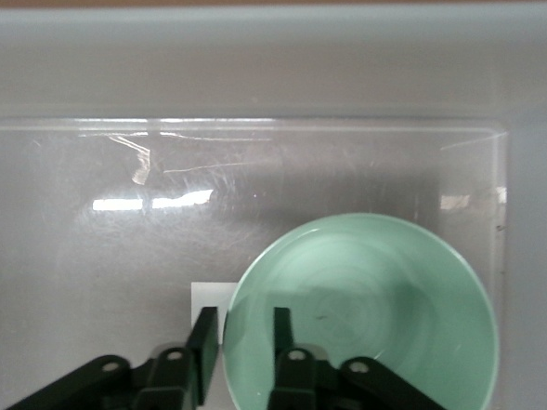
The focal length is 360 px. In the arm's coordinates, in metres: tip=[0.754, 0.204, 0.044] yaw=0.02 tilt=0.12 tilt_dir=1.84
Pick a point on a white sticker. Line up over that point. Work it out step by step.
White sticker: pixel (206, 297)
Going straight down, the gripper lands at: (248, 327)
Error right in the picture ≈ -0.026 m
Error up in the picture ≈ 0.012 m
Picture right, in the arm's axes = (cos(yaw), sin(yaw)) = (cos(0.02), sin(0.02)) = (1.000, 0.020)
Picture up, in the arm's axes = (-sin(yaw), cos(yaw)) = (-0.020, 1.000)
Move = error right · picture right + error up · picture up = -0.026 · (1.000, 0.020) + 0.012 · (-0.020, 1.000) = (-0.026, 0.011) m
New position = tip + move = (0.754, 0.204) + (-0.026, 0.011) = (0.728, 0.215) m
Distance to move = √((-0.026)² + 0.011²) = 0.028 m
Lined up already (within 0.02 m)? 0.028 ≥ 0.02, so no
